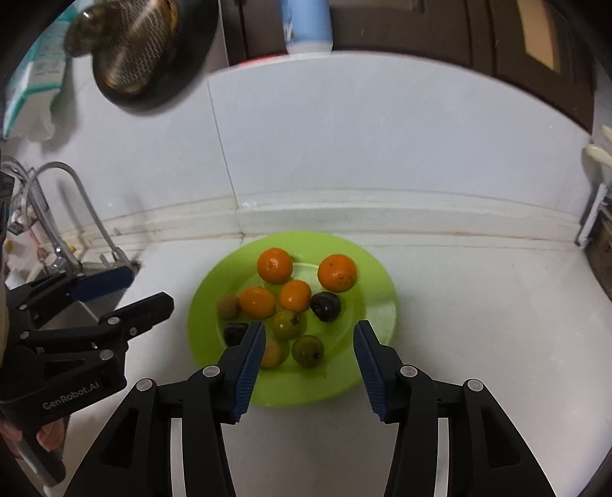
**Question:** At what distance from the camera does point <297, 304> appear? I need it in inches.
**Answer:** Around 8.9 in.

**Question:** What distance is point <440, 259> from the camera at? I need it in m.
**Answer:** Around 0.281 m.

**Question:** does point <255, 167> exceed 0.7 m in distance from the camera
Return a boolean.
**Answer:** False

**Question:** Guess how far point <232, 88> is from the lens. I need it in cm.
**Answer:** Around 21.8 cm.

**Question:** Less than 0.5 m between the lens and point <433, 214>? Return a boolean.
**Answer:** True

